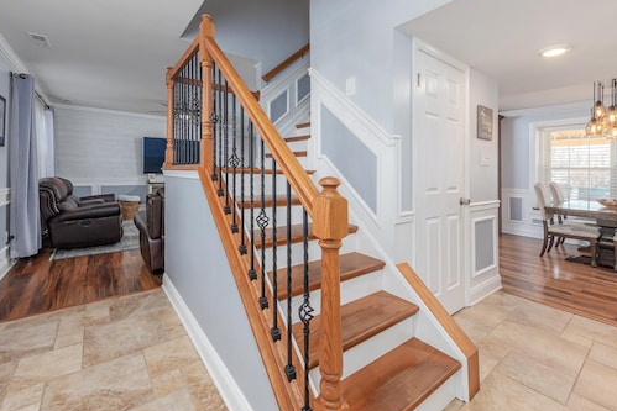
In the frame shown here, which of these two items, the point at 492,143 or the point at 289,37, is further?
the point at 289,37

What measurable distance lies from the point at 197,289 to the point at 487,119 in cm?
287

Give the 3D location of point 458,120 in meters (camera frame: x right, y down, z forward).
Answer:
(1.21, -0.70, 2.53)

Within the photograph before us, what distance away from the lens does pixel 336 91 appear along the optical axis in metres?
2.36

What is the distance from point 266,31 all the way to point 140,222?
276cm

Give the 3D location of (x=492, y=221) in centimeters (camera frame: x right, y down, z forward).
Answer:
(176, 14, 301)

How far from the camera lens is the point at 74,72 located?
451 cm

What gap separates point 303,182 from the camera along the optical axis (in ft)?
3.43

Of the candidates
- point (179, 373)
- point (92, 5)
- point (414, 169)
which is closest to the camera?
point (179, 373)

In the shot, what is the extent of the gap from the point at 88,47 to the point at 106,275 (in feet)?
8.79

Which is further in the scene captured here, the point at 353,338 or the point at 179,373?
the point at 179,373

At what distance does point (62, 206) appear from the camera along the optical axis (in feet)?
14.4

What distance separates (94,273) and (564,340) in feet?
13.9

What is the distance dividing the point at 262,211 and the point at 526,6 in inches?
73.6

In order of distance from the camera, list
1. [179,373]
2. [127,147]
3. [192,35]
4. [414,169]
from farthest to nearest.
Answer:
1. [127,147]
2. [192,35]
3. [414,169]
4. [179,373]

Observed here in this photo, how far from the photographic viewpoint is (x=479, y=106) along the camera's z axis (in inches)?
109

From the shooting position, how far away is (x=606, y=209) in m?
4.01

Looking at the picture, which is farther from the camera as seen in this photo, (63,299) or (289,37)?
(289,37)

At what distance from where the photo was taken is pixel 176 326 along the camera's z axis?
7.53 feet

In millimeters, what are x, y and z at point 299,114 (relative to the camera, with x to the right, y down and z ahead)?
(-109, -1116, 3740)

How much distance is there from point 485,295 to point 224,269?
96.5 inches

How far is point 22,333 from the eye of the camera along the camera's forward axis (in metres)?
2.16

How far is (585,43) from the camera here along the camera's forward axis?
2.23m
